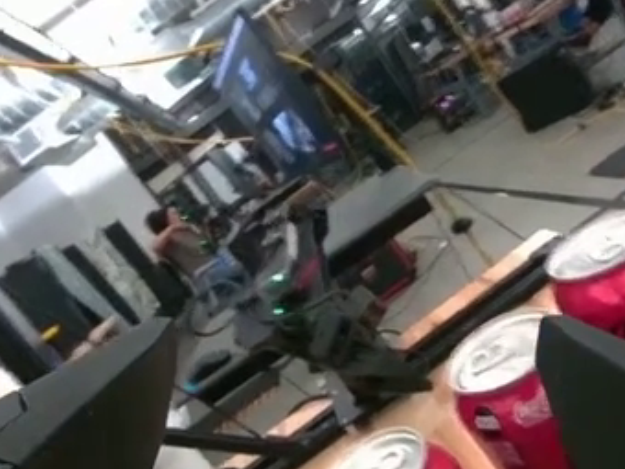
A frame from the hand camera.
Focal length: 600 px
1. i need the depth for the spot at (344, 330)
About 2.3 feet
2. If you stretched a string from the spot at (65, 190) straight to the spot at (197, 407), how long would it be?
About 13.5 feet
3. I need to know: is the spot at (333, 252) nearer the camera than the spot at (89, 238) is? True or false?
True
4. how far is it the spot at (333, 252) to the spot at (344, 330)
About 2.1 feet
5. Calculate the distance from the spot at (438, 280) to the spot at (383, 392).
About 9.1 feet
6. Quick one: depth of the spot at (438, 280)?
About 11.6 feet
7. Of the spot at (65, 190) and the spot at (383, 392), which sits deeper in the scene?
The spot at (65, 190)
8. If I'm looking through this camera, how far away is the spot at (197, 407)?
About 4.5 feet
